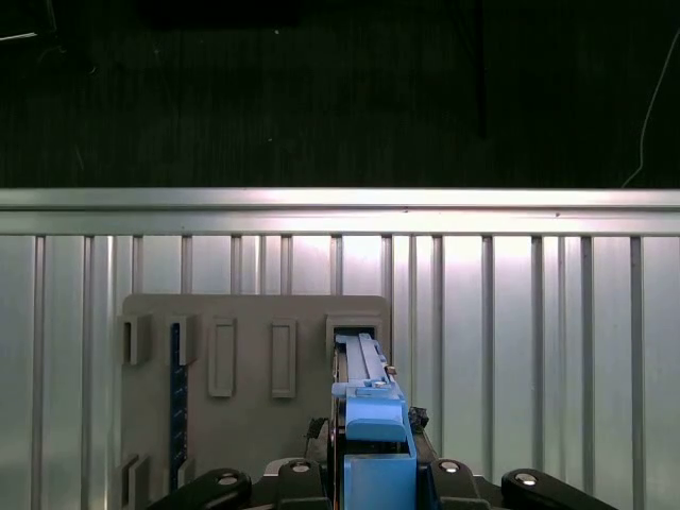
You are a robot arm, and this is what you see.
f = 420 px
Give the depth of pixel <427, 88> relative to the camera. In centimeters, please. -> 115.6 cm
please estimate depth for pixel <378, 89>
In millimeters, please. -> 1159 mm
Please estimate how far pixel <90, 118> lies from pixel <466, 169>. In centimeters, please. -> 105.9 cm
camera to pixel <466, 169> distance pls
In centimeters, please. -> 115.5 cm
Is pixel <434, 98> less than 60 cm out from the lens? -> nope
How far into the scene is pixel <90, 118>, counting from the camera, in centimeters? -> 116.7 cm
